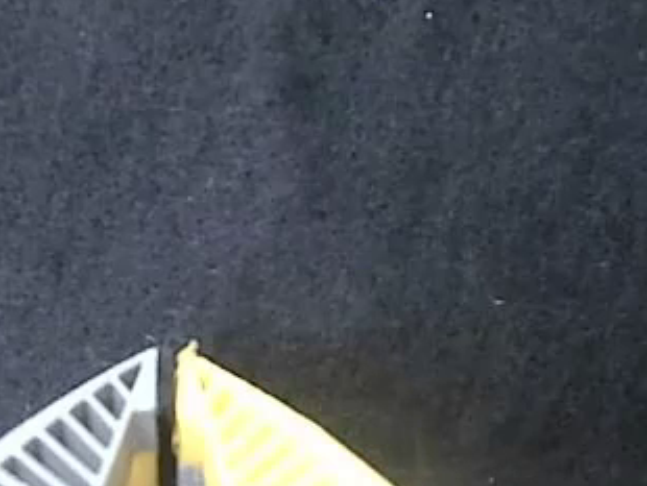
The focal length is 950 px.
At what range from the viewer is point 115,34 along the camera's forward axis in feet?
0.461

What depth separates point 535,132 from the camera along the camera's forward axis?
13.8 cm

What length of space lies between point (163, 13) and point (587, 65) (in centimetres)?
6.2

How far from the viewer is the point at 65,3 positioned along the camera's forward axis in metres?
0.141

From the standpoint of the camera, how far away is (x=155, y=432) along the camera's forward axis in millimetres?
118

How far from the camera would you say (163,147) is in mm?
139

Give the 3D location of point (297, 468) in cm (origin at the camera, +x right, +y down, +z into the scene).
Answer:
(-0.3, 2.5, 10.5)

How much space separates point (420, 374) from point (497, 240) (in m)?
0.022

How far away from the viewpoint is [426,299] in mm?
137

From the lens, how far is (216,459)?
0.107 m

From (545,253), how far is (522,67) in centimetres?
2.7

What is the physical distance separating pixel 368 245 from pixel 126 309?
0.037 meters

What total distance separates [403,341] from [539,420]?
21 mm

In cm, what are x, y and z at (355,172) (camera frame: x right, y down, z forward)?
(0.5, -1.0, 13.8)

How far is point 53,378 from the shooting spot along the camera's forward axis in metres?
0.137

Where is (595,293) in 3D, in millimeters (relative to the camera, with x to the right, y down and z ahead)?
(37, 7, 136)

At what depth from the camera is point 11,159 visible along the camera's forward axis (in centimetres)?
13.9
